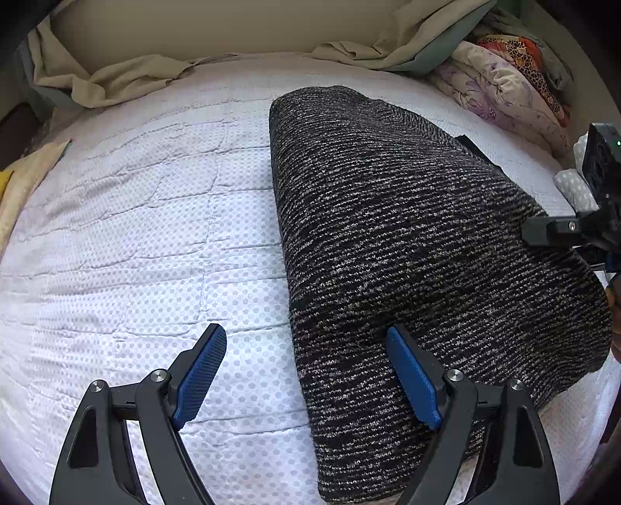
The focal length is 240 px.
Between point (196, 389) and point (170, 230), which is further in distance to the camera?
point (170, 230)

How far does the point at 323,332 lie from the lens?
0.403ft

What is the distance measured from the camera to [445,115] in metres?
0.329

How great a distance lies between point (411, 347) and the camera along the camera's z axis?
91 millimetres

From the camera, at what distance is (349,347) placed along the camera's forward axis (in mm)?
120

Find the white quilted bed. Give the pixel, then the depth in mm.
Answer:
(136, 233), 184 mm

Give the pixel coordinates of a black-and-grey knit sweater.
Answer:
(408, 241)

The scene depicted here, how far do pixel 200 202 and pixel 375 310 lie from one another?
7.02 inches

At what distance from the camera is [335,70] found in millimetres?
420

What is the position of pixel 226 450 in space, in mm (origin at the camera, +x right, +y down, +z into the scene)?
(-46, 111, 106)

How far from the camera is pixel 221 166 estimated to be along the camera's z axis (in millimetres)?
228

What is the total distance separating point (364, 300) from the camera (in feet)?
0.391

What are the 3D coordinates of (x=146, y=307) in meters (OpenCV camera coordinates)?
(-0.118, 0.033, 0.150)

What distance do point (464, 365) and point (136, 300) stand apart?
22.7cm

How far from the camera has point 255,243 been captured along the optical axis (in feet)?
0.608

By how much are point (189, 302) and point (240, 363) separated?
0.058m

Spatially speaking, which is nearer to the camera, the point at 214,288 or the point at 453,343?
the point at 453,343

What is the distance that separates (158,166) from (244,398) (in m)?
0.258
